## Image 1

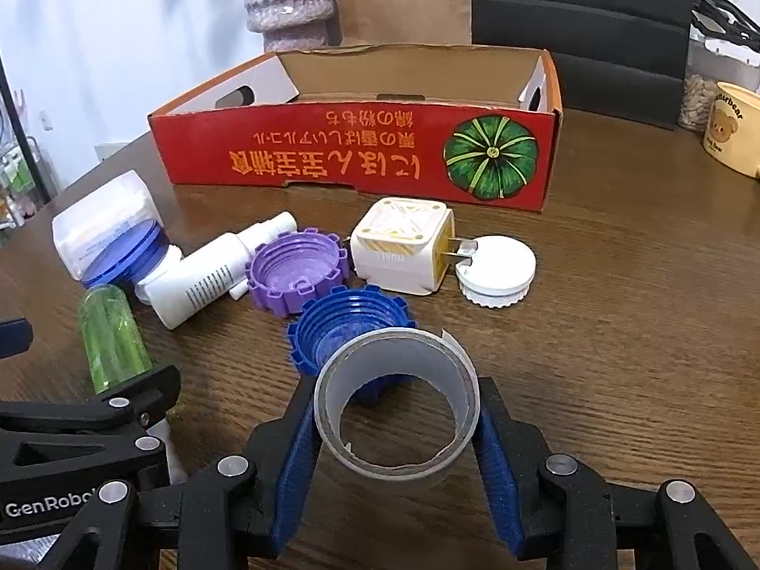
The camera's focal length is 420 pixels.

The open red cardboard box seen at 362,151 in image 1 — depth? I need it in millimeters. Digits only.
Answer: 263
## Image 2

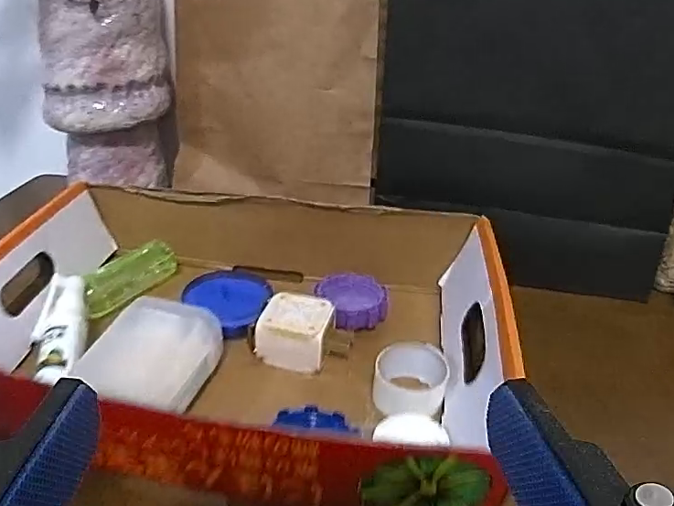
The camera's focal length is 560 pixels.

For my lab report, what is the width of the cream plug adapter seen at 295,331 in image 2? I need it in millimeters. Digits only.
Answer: 42
